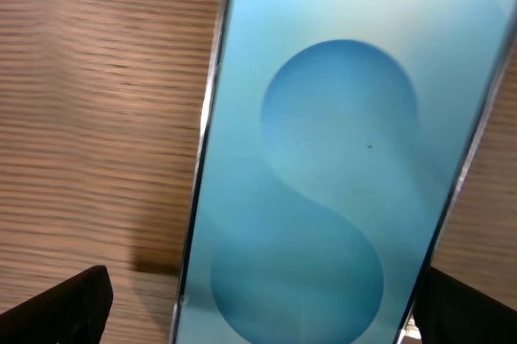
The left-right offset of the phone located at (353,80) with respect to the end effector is 2.4 cm right.
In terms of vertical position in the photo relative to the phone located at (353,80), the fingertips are further down.
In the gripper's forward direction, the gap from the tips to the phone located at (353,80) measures 1.0 cm.
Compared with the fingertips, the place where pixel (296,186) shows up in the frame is higher.
